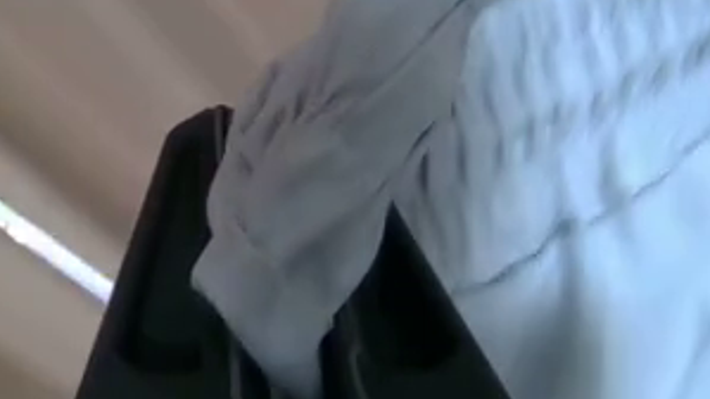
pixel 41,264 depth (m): 0.632
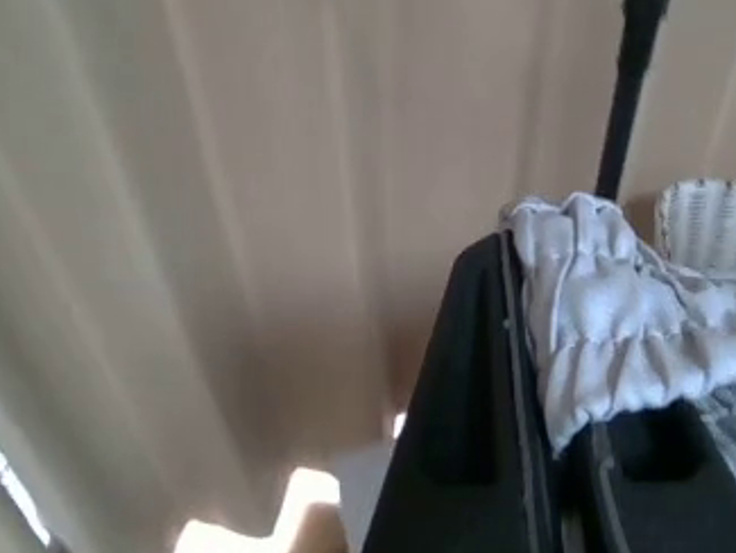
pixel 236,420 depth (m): 0.881
